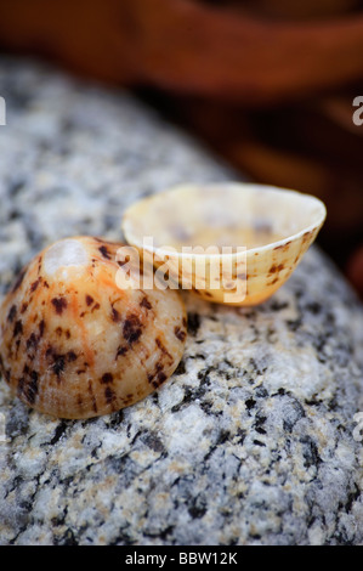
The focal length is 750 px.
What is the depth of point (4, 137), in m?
0.168
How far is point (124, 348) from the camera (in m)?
0.116
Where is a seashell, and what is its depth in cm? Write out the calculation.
Pixel: (225, 236)
Endpoints: (125, 236), (312, 238)
Size in the image = √((312 - 125)² + (238 - 236)²) = 187 px
Physical size ≈ 3.4 cm
Depth = focal length × physical size / size in the image = 750 × 3.4 / 187 = 13.6 cm
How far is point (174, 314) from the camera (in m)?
0.123
